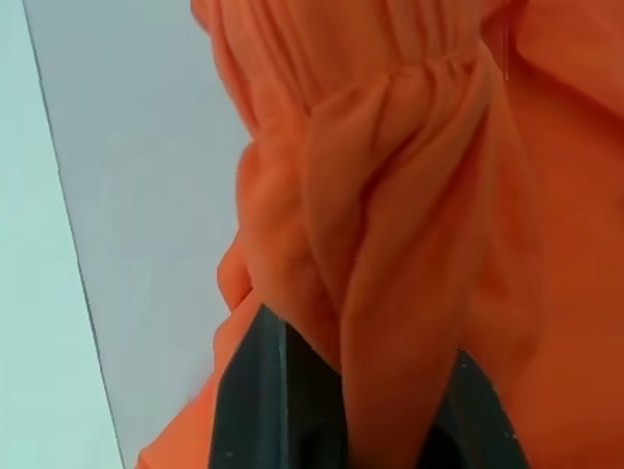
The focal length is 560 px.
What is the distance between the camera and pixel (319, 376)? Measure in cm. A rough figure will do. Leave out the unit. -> 6
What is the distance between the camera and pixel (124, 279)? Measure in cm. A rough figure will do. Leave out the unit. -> 30
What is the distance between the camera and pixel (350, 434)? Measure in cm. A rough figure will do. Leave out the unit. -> 6
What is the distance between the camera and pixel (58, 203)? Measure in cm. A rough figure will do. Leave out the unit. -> 34
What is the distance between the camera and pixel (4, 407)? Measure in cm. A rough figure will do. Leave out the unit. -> 31
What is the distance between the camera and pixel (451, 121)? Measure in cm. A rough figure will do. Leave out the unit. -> 6
